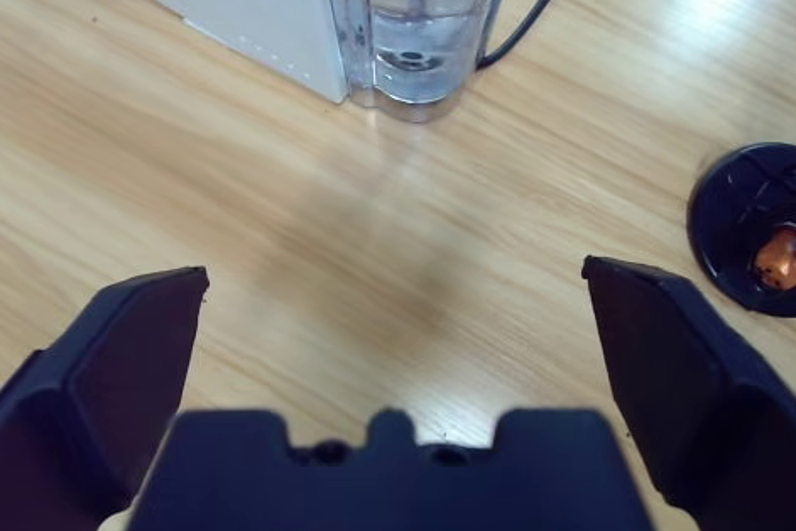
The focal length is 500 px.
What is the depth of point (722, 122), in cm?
32.8
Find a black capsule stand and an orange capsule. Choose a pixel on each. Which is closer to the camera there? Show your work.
Black capsule stand: at (763, 185), depth ≈ 31.1 cm
Orange capsule: at (781, 269), depth ≈ 27.2 cm
Comparison: 27.2 < 31.1
Closer to the camera: orange capsule
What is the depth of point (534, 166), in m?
0.326
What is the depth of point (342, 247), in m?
0.321
